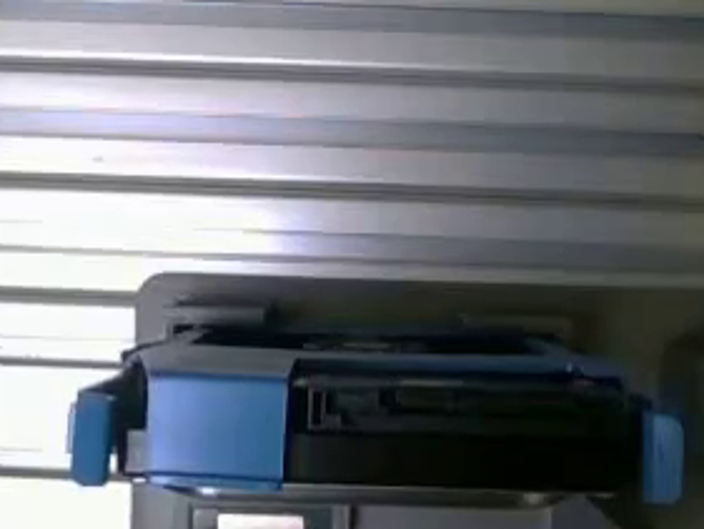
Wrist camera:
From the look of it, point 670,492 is 0.180 metres from the camera.
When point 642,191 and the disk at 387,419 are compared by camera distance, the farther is point 642,191.
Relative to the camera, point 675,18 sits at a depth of 0.342 metres.
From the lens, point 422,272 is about 0.341 metres away.
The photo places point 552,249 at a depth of 0.342 metres.
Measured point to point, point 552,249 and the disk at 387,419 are 0.169 metres apart.
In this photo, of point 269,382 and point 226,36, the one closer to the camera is point 269,382.
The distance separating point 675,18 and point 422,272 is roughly 0.121 metres.
